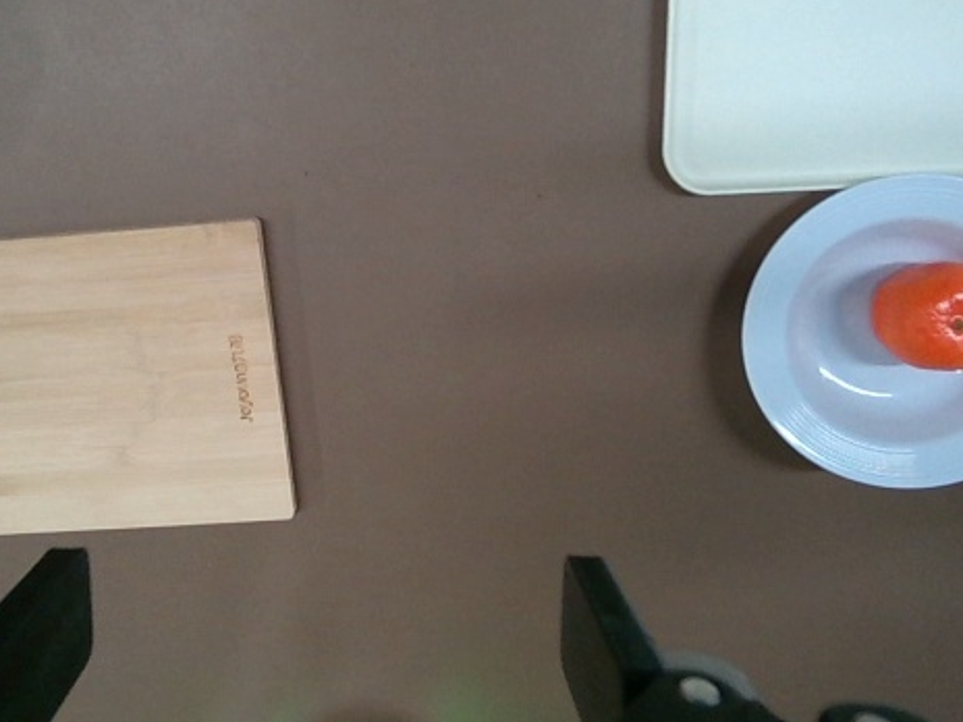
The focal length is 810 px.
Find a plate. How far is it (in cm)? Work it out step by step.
Position in the image: (881, 422)
Edge pixels: (889, 179), (889, 486)
Span in the image = 486 - 179 = 307 px
Actual span ≈ 23.3 cm
Depth = focal length · actual span / span in the image = 810 · 23.3 / 307 = 61.5 cm
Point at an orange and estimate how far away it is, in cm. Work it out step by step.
Position in the image: (937, 314)
Edge pixels: (940, 262), (940, 368)
Span in the image = 368 - 262 = 106 px
Actual span ≈ 7.1 cm
Depth = focal length · actual span / span in the image = 810 · 7.1 / 106 = 54.3 cm
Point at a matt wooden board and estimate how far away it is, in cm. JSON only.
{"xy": [106, 366], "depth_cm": 60.5}
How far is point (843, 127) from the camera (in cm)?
55.7
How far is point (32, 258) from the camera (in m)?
0.585
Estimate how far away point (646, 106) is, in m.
0.559
